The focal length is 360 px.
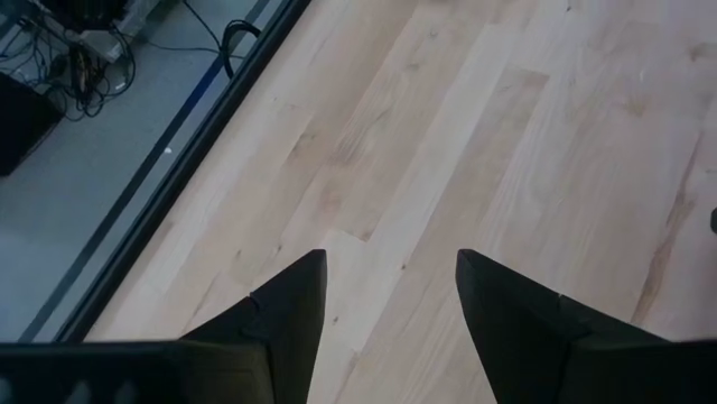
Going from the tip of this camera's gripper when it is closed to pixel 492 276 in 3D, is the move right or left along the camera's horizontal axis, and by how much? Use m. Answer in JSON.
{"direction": "right", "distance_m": 0.021}

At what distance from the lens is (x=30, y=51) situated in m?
2.062

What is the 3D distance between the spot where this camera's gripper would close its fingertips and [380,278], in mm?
256

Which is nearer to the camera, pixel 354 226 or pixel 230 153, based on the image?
pixel 354 226

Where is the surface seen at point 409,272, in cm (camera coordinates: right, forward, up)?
(4.7, 35.5, -6.5)

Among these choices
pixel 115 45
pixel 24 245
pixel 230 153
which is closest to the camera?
pixel 230 153

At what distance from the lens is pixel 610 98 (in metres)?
0.364

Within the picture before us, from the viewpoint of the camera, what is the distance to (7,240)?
5.727 feet

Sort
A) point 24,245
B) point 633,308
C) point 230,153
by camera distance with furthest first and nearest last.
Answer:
point 24,245 > point 230,153 > point 633,308

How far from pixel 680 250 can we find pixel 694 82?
0.563ft

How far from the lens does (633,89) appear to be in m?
0.361

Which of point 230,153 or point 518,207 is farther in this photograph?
point 230,153

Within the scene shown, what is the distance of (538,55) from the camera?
0.401 metres

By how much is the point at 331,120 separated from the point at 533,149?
0.230 m

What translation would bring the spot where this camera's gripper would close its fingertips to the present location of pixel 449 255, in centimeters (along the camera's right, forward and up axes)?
(7.5, 24.1, -2.9)

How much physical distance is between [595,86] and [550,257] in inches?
7.44

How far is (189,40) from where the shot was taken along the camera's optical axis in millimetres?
1894

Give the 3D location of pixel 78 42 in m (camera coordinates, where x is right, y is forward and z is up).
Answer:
(-1.494, 1.897, 0.862)

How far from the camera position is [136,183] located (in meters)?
1.652

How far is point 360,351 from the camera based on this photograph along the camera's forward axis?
1.117 feet

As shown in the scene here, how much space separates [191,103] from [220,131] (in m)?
1.459

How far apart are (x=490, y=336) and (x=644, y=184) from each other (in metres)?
0.337

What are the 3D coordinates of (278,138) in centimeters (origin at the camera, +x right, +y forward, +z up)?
(-10.4, 45.3, 8.3)

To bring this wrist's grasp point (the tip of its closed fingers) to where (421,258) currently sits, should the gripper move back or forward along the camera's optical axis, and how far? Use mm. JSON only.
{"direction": "forward", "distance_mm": 247}

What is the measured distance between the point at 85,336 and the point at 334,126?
1.267ft

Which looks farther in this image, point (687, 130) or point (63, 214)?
point (63, 214)

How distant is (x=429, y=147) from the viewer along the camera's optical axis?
0.396 metres
